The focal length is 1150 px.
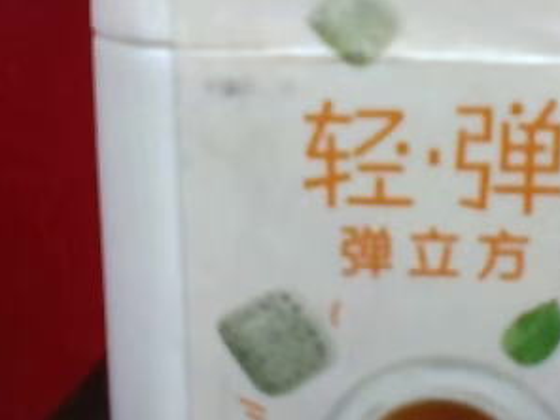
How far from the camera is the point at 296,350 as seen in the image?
3.06 inches

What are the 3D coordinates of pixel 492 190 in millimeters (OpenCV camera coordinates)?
(14, -1, 74)

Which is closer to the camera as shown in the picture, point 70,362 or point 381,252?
point 381,252

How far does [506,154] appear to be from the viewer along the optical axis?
73 millimetres

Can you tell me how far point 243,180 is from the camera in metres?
0.075

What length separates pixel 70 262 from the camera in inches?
14.75

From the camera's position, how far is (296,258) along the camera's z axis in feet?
0.250

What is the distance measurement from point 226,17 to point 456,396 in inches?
1.15

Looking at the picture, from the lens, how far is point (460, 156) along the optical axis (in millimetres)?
73

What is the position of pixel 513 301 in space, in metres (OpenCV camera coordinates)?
(0.015, 0.006, 0.076)

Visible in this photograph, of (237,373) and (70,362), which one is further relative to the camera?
(70,362)

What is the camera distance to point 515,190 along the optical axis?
74mm

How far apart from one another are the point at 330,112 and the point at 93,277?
309 mm

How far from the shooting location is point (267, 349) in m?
0.078

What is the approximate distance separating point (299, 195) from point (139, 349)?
0.016m

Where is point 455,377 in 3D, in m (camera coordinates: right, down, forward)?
(0.012, 0.011, 0.077)

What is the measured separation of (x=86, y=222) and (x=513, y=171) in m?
0.314

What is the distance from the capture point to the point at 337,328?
0.252 ft

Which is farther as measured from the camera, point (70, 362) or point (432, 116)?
point (70, 362)
